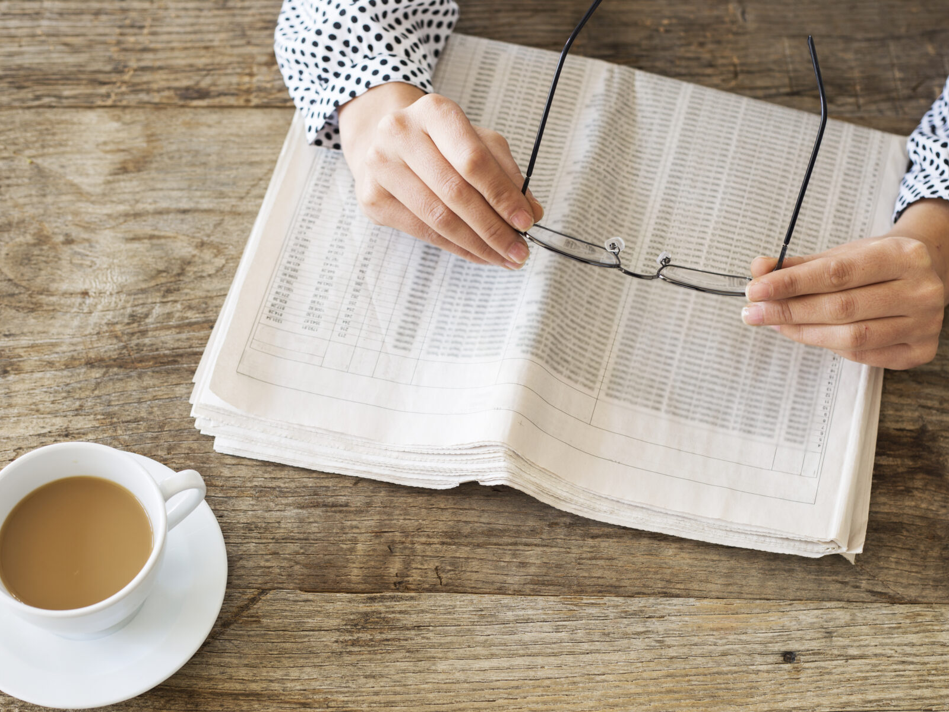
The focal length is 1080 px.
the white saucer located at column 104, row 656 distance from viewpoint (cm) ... 54.7
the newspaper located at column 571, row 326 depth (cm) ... 65.7
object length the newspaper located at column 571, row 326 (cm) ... 40.2
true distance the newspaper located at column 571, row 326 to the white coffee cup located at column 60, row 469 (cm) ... 29.7
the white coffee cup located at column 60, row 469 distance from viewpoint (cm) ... 53.9
